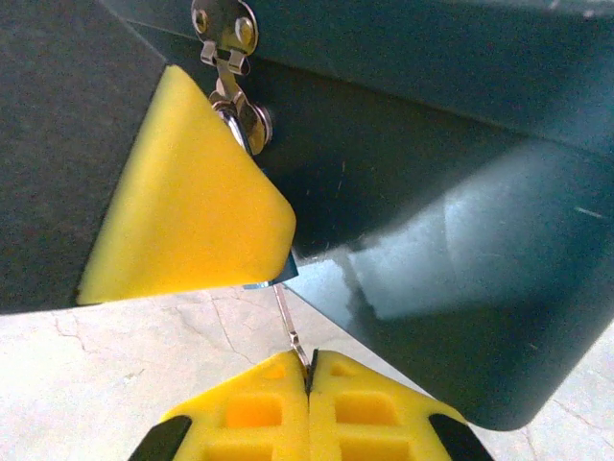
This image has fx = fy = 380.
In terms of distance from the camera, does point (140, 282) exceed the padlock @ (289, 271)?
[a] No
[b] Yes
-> [a] No
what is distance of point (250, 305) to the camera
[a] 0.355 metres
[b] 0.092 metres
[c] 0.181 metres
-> [c] 0.181 metres
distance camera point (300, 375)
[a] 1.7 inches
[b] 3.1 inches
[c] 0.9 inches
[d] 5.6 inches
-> [b] 3.1 inches
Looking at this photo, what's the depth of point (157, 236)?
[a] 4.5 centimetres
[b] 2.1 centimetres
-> [a] 4.5 centimetres
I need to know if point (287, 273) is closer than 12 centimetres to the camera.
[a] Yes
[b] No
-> [a] Yes
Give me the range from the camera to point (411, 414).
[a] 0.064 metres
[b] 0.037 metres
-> [a] 0.064 metres
